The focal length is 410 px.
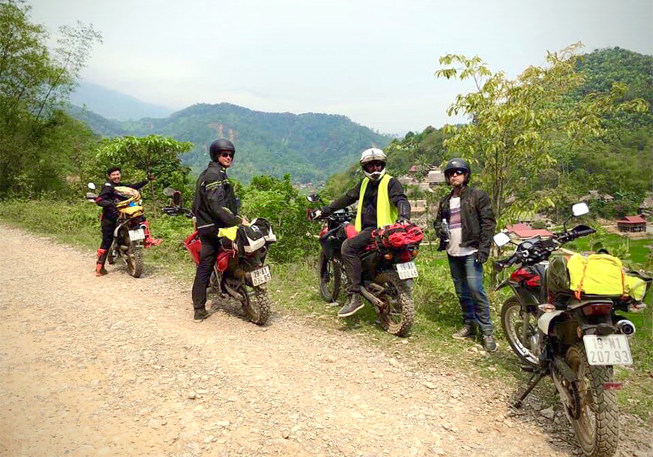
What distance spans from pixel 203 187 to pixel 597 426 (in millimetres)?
4044

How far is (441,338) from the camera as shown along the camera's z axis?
4.37m

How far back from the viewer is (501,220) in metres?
5.61

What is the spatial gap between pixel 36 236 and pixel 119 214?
4891 mm

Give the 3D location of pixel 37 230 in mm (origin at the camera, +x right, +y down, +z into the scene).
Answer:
(-7480, 58, 10594)

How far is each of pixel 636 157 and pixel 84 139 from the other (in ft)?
186

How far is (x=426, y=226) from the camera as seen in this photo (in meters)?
38.8

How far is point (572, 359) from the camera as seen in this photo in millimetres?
2736

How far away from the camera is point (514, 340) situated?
394cm

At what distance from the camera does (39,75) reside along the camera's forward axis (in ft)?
51.5

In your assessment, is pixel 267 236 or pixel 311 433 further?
pixel 267 236

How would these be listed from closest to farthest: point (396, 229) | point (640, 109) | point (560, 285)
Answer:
point (560, 285)
point (396, 229)
point (640, 109)

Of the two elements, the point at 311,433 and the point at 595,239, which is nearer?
the point at 311,433

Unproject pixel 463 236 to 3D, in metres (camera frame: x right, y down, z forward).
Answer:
(1.40, 0.08, 4.18)

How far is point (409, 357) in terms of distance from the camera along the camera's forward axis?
3.96 meters

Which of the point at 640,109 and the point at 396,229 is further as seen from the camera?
the point at 640,109

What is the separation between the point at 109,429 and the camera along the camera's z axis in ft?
9.12

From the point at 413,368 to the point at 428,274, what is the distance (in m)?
2.18

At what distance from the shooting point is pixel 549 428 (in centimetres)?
288

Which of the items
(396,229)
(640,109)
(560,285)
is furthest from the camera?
(640,109)

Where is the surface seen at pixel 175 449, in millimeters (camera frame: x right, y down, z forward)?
(-961, 1407, 2598)

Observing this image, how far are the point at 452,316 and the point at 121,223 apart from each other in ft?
17.3

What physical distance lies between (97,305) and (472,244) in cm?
466
